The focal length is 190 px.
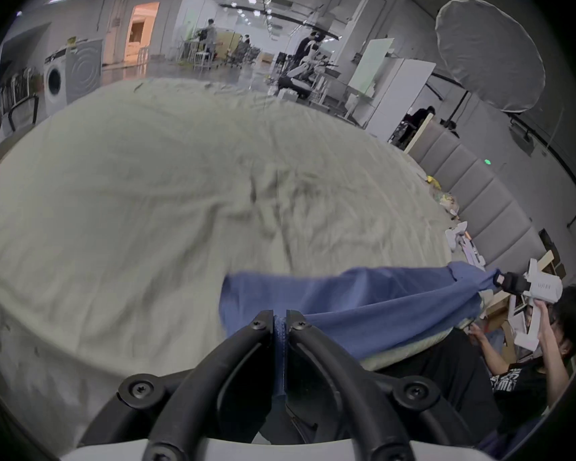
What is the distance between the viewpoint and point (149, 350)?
12.4 centimetres

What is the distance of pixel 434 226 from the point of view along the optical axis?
0.554m

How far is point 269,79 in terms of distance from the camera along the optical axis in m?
3.803

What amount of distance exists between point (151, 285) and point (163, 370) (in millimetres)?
88

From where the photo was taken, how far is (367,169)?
0.582 metres

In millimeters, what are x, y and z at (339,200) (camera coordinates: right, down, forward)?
(107, -61, 385)

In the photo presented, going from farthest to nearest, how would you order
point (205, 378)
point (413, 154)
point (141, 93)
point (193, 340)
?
1. point (413, 154)
2. point (141, 93)
3. point (193, 340)
4. point (205, 378)

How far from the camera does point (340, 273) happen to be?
26.9cm

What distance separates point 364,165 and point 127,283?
0.681 metres

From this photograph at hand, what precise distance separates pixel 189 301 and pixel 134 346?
7.7cm

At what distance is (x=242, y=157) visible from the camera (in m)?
0.356

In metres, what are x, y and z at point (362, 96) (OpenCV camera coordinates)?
(1.630, -2.876, 3.275)

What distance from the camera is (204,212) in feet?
0.804

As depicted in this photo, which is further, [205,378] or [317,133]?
[317,133]

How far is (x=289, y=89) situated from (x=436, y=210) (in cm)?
348.5

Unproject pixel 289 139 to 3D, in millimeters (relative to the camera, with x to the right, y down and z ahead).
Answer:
(6, -253, 496)

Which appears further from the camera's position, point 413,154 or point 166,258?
point 413,154

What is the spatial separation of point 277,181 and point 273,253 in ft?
0.509

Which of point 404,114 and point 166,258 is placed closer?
point 166,258

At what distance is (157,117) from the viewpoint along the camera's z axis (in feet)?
1.196

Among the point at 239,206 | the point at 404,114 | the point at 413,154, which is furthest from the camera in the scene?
the point at 404,114

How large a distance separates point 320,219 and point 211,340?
0.247 meters

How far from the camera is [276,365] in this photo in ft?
0.281
